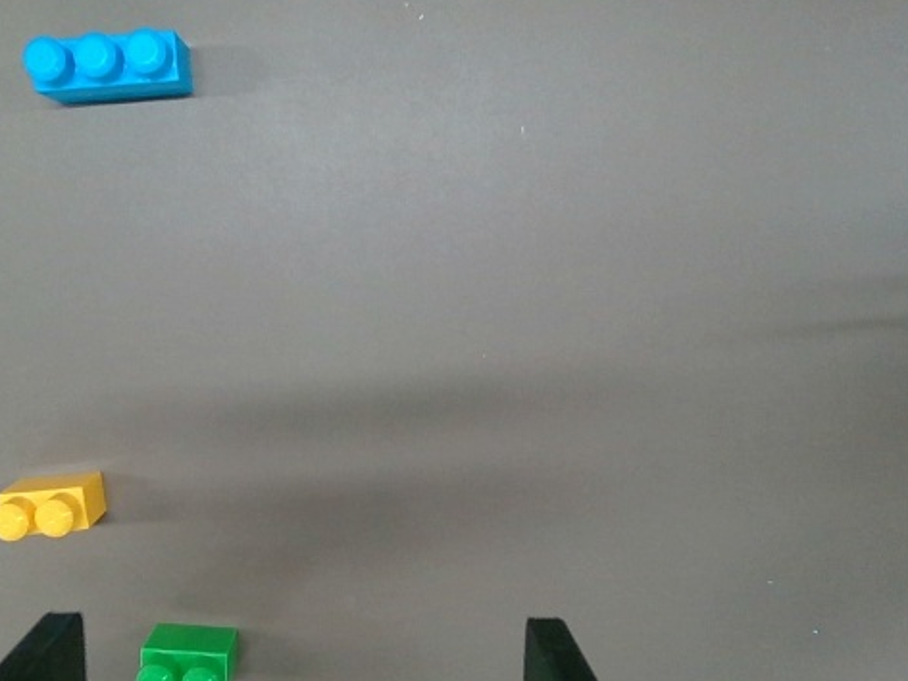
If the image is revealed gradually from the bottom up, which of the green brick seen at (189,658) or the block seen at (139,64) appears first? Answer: the green brick
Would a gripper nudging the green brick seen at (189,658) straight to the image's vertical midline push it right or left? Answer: right
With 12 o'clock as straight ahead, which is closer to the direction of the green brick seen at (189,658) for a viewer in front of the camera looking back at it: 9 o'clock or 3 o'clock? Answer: 3 o'clock
